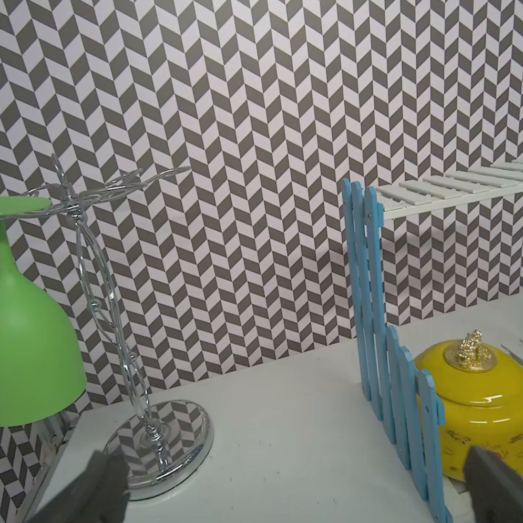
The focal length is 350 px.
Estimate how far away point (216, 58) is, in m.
0.50
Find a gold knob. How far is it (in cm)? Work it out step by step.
Pixel: (469, 356)
Edge pixels: (454, 367), (486, 345)
Size in pixels = √((486 - 454)² + (367 - 345)²) = 39 px
Actual size ≈ 3.9 cm
Depth = focal length × actual size / size in pixels = 350 × 3.9 / 39 = 35.0 cm
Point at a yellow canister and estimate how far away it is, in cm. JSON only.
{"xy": [486, 389], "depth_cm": 34.1}
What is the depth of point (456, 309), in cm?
70.7
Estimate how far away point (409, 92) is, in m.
0.57
